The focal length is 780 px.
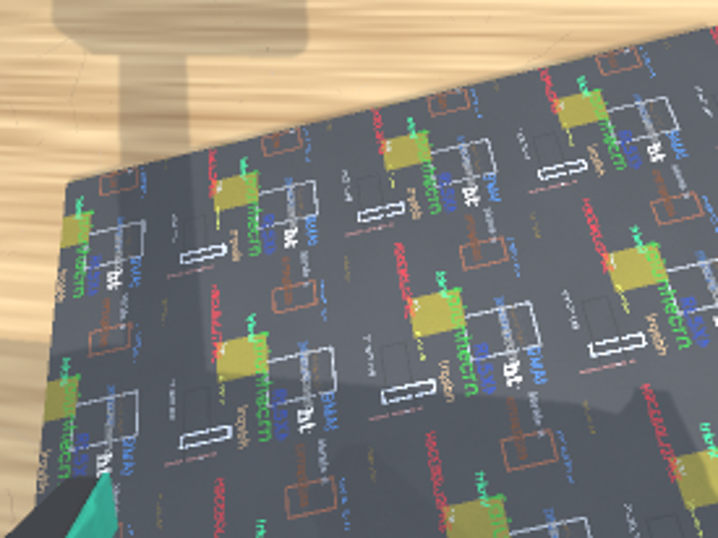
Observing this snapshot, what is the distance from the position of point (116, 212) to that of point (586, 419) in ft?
0.481

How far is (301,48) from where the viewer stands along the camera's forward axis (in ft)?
0.862

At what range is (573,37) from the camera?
0.237 metres

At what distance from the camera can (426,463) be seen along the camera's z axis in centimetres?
18.4

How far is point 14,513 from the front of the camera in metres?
0.215

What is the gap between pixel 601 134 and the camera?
0.209 metres

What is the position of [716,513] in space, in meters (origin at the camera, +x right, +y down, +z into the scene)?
(0.076, 0.051, 0.163)

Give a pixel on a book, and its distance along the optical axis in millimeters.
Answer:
(460, 369), 191 millimeters

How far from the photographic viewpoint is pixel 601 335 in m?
0.185

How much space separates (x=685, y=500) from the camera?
0.544 ft

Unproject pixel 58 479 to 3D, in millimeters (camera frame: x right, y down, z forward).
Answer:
(-73, 51, 206)

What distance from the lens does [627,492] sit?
0.170m
